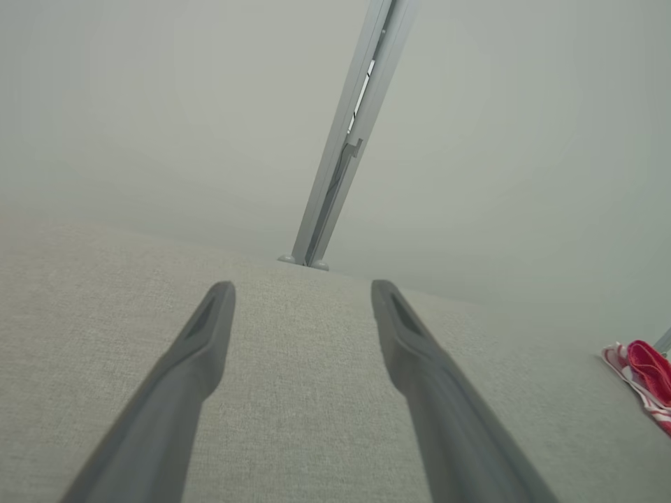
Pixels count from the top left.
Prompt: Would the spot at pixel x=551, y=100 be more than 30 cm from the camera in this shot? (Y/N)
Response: Y

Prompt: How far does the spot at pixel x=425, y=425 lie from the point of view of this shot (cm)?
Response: around 7.0 cm

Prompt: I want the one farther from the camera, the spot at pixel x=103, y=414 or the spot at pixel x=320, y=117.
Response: the spot at pixel x=320, y=117

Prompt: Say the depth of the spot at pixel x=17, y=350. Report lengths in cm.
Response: around 19.3 cm

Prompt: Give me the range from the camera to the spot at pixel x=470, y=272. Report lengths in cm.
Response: around 82.6 cm

